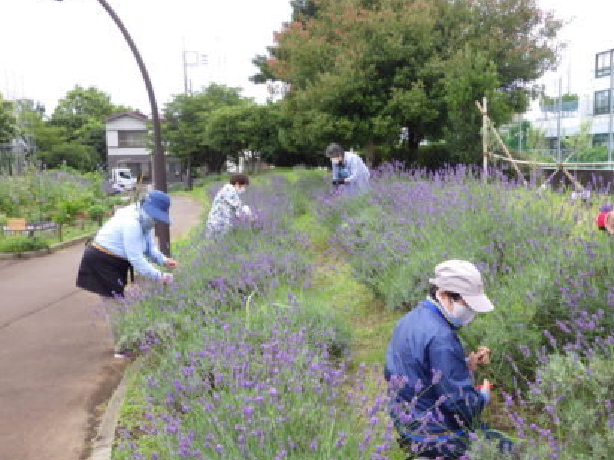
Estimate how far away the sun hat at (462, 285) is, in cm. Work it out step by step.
Edge pixels: (434, 267), (494, 306)
Real size ≈ 28.9 cm
Apparent size = √((494 - 434)² + (306 - 267)²) = 72 px
Focal length ≈ 580 px
Distance = focal length · real size / apparent size = 580 · 28.9 / 72 = 232.8 cm
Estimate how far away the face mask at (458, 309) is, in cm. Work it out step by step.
Edge pixels: (436, 296), (467, 324)
Real size ≈ 16.9 cm
Apparent size = √((467 - 436)² + (324 - 296)²) = 42 px
Distance = focal length · real size / apparent size = 580 · 16.9 / 42 = 233.4 cm
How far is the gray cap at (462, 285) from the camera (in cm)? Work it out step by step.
Edge pixels: (434, 268), (494, 307)
Real size ≈ 29.2 cm
Apparent size = √((494 - 434)² + (307 - 268)²) = 72 px
Distance = focal length · real size / apparent size = 580 · 29.2 / 72 = 235.2 cm
